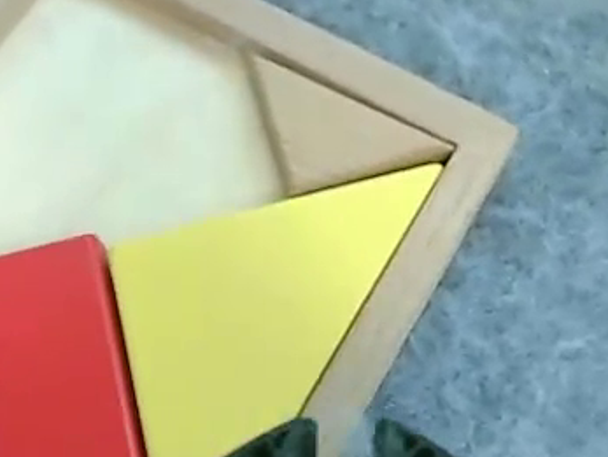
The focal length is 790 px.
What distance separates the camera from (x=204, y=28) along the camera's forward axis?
0.18 m

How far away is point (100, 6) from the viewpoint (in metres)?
0.19

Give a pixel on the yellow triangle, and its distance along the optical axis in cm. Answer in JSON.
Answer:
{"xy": [261, 321], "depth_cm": 15.0}

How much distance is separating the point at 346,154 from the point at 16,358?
7.4 cm

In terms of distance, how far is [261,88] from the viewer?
169mm

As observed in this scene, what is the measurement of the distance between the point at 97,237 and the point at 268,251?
34 mm

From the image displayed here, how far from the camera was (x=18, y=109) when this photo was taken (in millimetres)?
178

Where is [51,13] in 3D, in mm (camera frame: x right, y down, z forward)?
(-56, -47, 186)

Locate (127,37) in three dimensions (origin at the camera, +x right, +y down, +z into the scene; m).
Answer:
(-0.039, -0.042, 0.182)

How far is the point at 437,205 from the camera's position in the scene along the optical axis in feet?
0.51

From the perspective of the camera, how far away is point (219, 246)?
15.6 cm

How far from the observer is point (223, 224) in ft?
0.52

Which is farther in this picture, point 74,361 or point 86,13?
point 86,13

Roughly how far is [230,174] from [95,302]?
0.125 ft

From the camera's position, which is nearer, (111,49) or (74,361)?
(74,361)

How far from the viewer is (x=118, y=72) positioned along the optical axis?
7.07 inches

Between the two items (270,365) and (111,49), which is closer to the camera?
(270,365)
